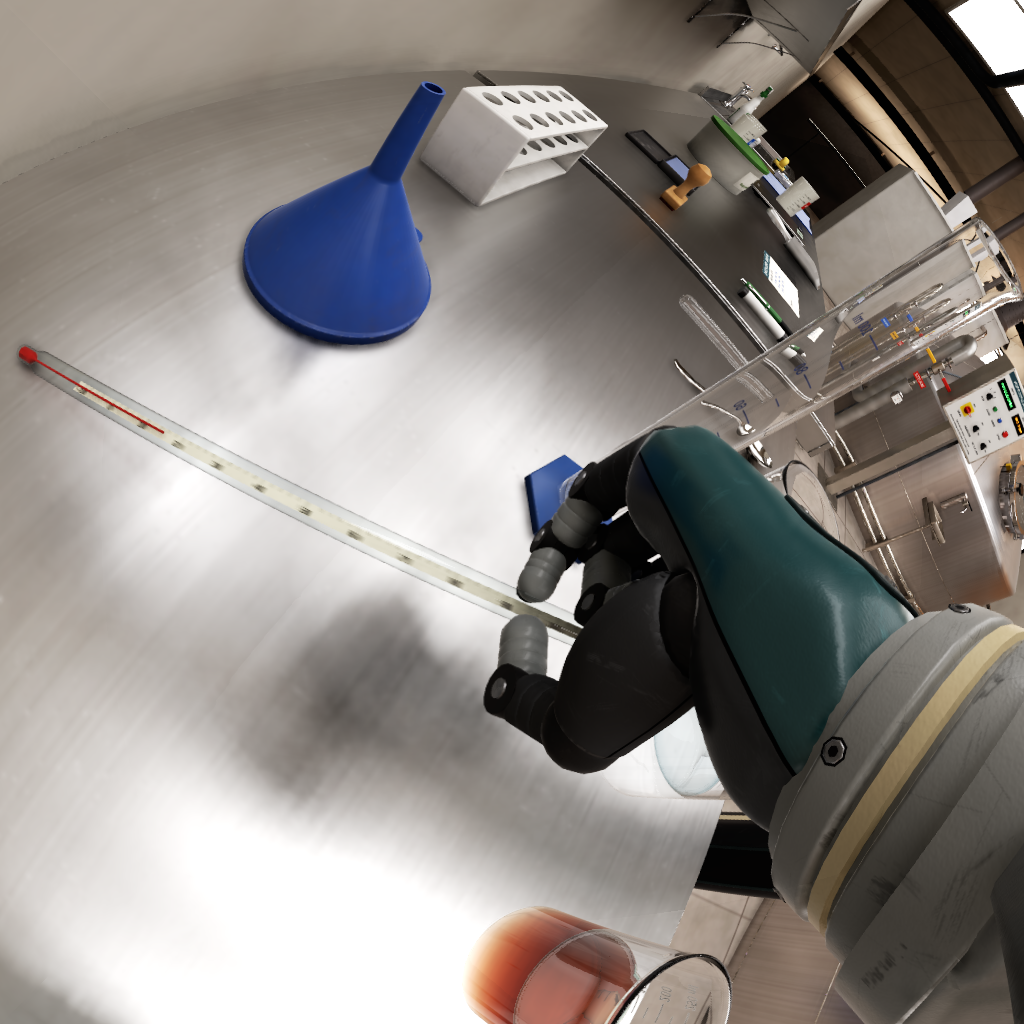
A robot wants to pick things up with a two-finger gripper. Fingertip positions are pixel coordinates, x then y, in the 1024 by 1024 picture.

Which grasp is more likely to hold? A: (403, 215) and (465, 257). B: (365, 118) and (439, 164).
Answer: B

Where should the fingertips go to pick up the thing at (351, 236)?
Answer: [[350, 121], [447, 169]]

